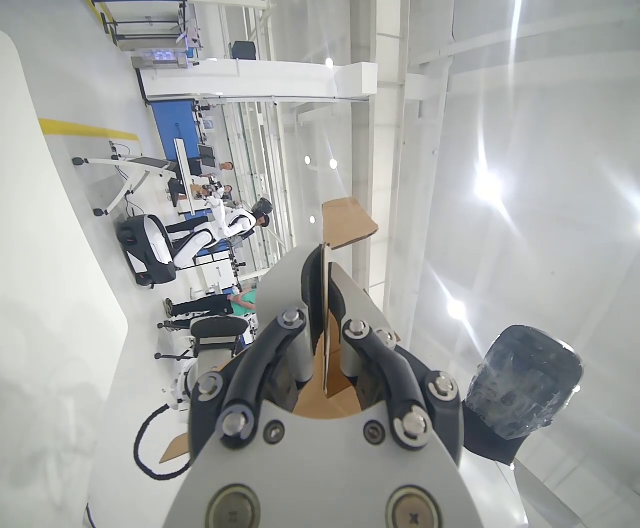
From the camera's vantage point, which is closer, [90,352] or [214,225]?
[90,352]

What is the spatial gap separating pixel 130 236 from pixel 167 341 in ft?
3.884

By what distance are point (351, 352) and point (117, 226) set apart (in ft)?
9.230

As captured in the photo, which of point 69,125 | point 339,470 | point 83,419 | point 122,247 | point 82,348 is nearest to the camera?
point 339,470

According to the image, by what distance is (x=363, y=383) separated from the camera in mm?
85

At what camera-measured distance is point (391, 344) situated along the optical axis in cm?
8.3

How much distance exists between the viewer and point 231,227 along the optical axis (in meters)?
2.366

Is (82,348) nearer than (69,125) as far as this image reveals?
Yes

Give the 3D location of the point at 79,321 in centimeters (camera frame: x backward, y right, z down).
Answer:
(-37.9, -41.9, 9.8)

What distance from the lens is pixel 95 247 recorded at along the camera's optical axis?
1.693m

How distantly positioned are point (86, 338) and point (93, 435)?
15.5cm

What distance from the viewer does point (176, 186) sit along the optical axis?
2.000 metres

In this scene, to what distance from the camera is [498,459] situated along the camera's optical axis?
397 millimetres

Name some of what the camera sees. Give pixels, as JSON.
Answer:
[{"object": "carton", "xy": [350, 221]}]

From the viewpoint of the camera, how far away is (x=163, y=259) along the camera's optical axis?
2.200 metres

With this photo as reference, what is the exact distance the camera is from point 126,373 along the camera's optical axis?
5.363 feet

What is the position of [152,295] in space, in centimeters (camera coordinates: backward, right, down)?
(-251.0, -188.0, 34.0)

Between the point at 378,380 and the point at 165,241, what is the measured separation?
2735 millimetres
